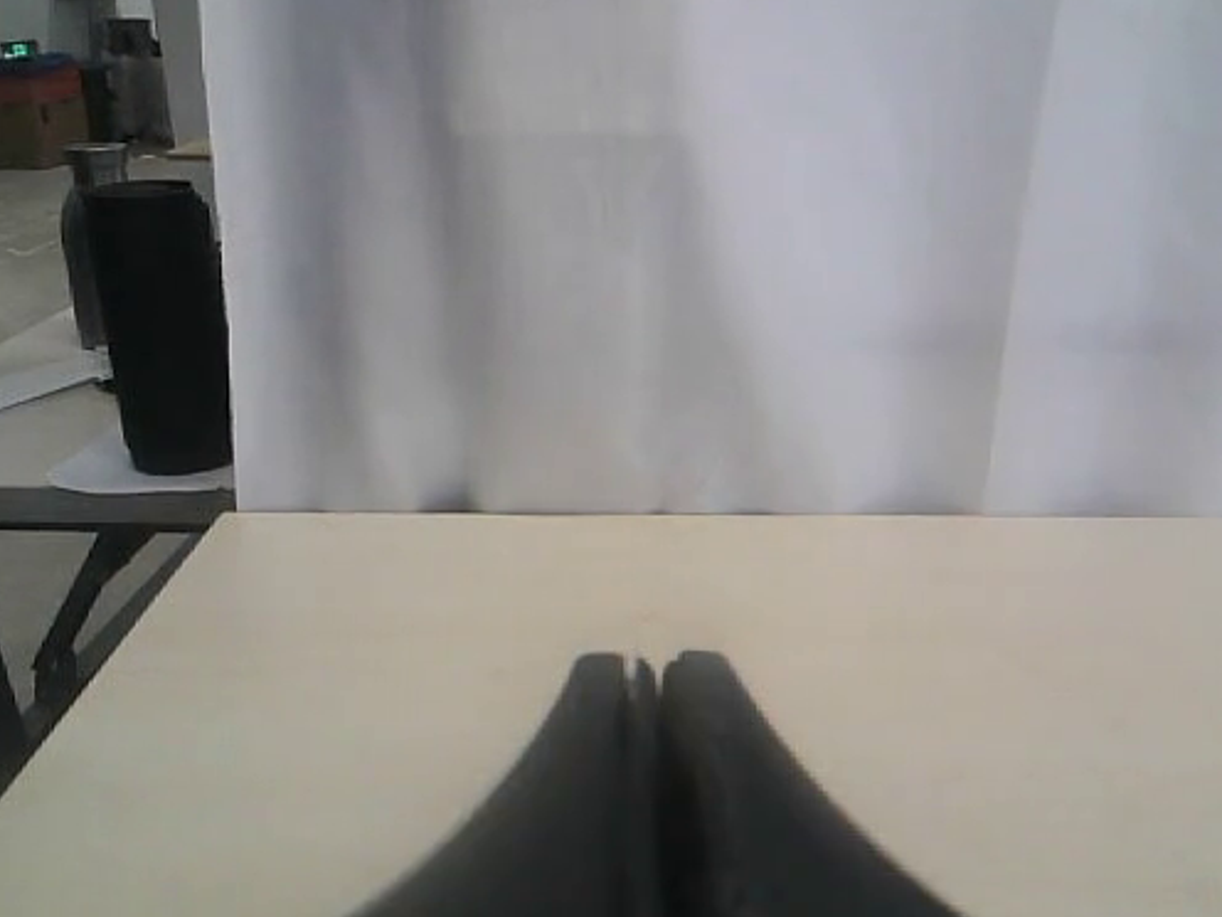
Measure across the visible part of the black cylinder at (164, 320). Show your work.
True size ≈ 17.6 cm
Edge pixels: (144, 182), (186, 472)
Size in the image = sqrt((186 - 144)^2 + (472 - 182)^2) = 293 px
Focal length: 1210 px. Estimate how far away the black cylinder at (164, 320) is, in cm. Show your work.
Depth = focal length * true size / size in the image = 1210 * 17.6 / 293 = 72.7 cm
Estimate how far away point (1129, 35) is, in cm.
60.4
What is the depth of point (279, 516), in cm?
70.4
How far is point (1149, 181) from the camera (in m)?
0.64
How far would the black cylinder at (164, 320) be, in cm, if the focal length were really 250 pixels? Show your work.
Depth = focal length * true size / size in the image = 250 * 17.6 / 293 = 15.0 cm
